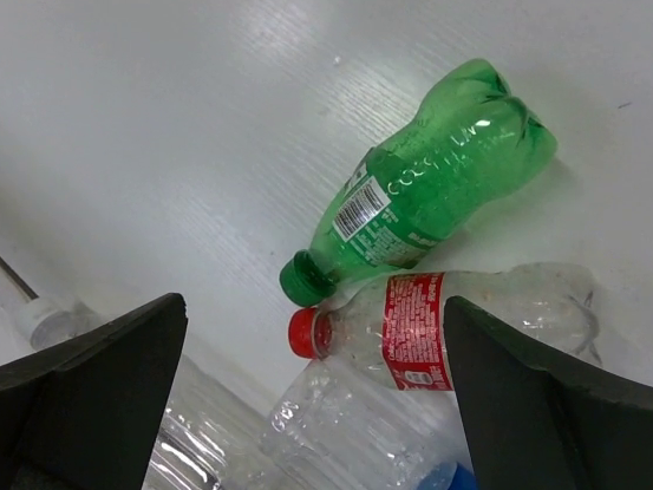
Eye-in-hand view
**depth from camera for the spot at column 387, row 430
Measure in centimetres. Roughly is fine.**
28 cm

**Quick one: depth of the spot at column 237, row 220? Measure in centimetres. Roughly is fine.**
30 cm

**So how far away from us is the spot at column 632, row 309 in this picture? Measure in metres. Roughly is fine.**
0.24 m

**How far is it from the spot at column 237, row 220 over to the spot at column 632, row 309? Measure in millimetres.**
232 mm

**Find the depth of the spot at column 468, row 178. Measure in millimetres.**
202 mm

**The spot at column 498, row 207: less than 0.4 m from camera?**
yes

